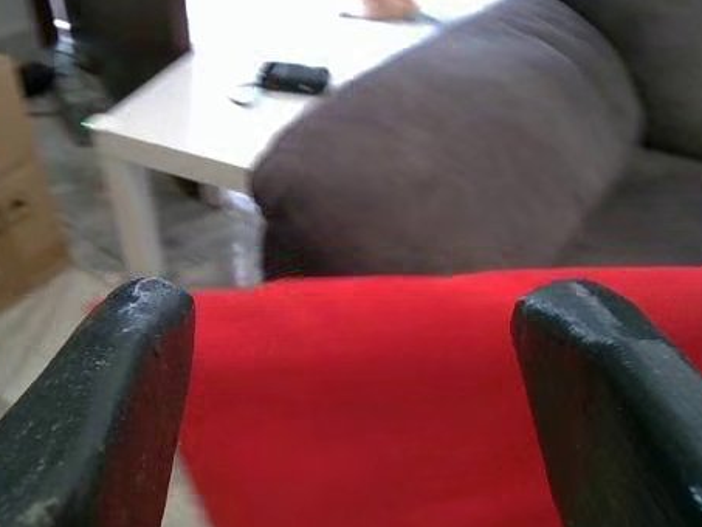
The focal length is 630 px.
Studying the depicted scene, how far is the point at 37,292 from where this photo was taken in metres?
1.074

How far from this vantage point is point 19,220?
98.7 centimetres

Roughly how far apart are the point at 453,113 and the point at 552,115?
0.137m

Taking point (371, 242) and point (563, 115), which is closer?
point (371, 242)

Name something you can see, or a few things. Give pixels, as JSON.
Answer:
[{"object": "pillow", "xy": [381, 425]}]

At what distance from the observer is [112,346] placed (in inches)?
2.88

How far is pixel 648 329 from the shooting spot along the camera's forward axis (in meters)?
0.080

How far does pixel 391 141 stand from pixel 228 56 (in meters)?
0.647

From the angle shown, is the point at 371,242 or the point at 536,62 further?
the point at 536,62

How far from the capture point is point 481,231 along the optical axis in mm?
507

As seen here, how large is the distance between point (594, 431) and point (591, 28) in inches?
33.75

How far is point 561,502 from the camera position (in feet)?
0.287

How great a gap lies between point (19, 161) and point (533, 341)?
103.2 cm

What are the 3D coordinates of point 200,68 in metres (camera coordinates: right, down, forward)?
(-0.250, -0.322, 1.024)

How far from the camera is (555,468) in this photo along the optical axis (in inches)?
3.52

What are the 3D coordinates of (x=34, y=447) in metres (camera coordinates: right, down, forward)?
(-0.030, 0.018, 0.057)

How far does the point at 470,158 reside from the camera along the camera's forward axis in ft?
1.755

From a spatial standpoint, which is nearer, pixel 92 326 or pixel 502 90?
pixel 92 326
